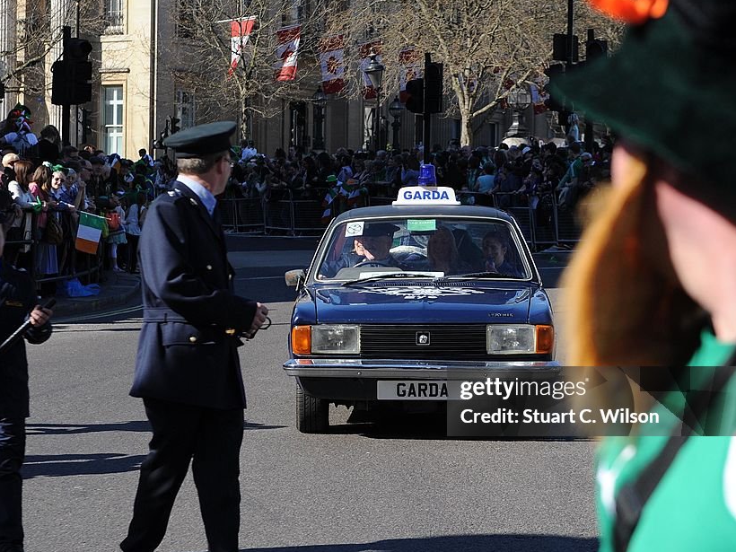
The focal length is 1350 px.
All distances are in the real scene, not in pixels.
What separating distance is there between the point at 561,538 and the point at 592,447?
2.64 meters

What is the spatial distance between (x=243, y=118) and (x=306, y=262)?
24.2 metres

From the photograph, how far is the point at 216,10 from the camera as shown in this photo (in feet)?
163

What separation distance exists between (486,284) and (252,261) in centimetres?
1632

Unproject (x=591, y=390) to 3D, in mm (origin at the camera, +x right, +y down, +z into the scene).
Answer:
(222, 114, 1347)

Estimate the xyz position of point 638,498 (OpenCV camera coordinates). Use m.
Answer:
(0.22, 0.18, 1.12)

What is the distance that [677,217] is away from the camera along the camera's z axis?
1020 mm

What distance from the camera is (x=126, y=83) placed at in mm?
52498

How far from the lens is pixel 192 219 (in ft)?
17.3

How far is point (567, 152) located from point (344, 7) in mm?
26218

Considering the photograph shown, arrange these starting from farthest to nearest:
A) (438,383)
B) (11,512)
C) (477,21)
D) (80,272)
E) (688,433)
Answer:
(477,21), (80,272), (438,383), (11,512), (688,433)

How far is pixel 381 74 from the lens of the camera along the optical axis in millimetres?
42409

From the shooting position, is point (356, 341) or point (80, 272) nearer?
point (356, 341)

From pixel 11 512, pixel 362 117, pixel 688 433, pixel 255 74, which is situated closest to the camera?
pixel 688 433

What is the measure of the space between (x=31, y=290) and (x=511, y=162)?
2487cm

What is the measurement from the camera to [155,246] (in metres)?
5.23

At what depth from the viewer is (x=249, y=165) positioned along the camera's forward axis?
3500 centimetres

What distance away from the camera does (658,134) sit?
945 mm

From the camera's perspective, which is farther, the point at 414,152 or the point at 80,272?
the point at 414,152

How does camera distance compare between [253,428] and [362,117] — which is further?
[362,117]

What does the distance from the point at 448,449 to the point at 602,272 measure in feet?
24.0

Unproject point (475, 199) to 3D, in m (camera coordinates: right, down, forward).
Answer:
(2.11, -1.50, 26.66)

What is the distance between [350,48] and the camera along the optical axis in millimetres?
44944
